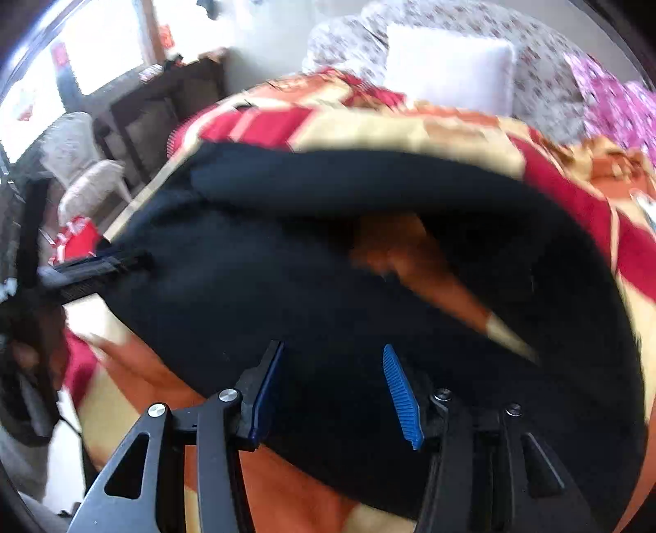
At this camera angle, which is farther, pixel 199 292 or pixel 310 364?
pixel 199 292

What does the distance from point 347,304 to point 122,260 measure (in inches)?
7.90

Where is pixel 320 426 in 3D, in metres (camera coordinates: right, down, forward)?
(-0.006, 0.073, 0.113)

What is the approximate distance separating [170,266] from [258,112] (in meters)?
0.255

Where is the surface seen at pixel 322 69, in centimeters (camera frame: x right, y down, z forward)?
(-4.1, -82.0, 71.6)

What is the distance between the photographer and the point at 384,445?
0.338ft

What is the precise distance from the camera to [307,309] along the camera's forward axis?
0.145m

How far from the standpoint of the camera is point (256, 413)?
0.068 meters

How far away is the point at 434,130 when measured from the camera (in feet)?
0.654

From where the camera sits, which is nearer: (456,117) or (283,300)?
(283,300)

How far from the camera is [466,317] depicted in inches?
5.68

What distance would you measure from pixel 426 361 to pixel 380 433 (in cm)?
4.5

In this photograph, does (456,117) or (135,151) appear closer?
(456,117)

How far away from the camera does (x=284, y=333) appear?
5.49 inches

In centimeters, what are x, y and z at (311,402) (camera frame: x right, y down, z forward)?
(-1.1, 6.2, 12.0)

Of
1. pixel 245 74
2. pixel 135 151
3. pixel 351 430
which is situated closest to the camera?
pixel 351 430

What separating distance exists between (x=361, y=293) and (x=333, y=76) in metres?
0.794

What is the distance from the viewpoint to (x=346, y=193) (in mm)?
162

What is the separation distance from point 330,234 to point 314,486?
162mm

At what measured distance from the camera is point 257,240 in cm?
18.3

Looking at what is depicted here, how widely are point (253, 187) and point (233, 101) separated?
25.51 inches

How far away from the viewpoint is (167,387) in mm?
132

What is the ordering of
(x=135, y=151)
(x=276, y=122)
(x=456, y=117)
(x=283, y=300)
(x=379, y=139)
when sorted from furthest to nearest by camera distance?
(x=135, y=151)
(x=456, y=117)
(x=276, y=122)
(x=379, y=139)
(x=283, y=300)
